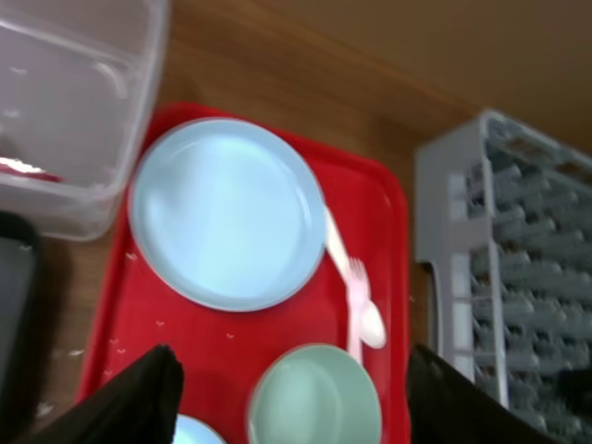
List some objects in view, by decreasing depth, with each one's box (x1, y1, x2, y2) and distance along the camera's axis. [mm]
pink fork: [347, 258, 370, 365], 405 mm
white spoon: [326, 208, 386, 349], 404 mm
light blue plate: [130, 118, 326, 312], 385 mm
green cup: [248, 344, 382, 444], 368 mm
red tray: [78, 104, 409, 444], 347 mm

